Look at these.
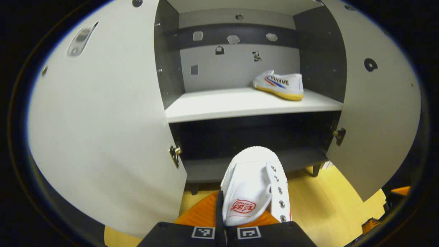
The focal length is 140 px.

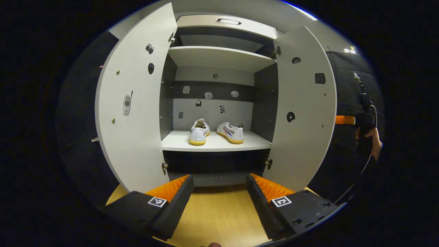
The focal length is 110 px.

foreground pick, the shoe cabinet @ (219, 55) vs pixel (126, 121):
pixel (126, 121)
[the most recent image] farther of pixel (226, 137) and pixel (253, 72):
pixel (253, 72)
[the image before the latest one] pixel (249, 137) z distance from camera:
475 millimetres
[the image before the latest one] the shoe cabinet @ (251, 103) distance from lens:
298 millimetres
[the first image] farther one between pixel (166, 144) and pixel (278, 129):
pixel (278, 129)
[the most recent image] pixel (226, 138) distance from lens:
493 millimetres
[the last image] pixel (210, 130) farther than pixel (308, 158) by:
433 millimetres
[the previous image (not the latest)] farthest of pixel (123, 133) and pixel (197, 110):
pixel (197, 110)
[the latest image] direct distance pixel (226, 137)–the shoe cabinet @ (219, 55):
445 millimetres
